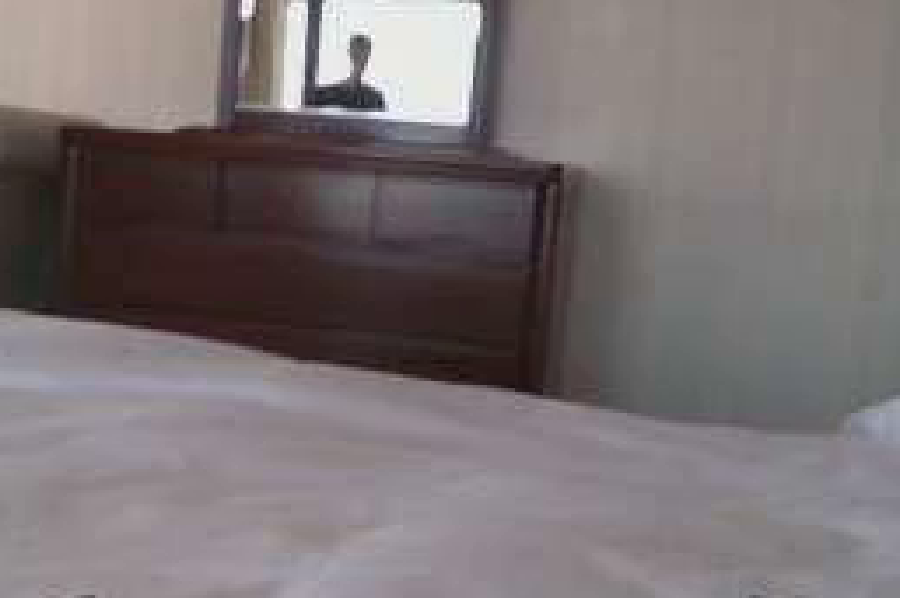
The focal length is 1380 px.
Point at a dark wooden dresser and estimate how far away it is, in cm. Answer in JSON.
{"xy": [393, 257], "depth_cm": 298.9}
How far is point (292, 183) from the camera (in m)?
3.032
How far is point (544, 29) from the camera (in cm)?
334.8
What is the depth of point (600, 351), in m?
3.373
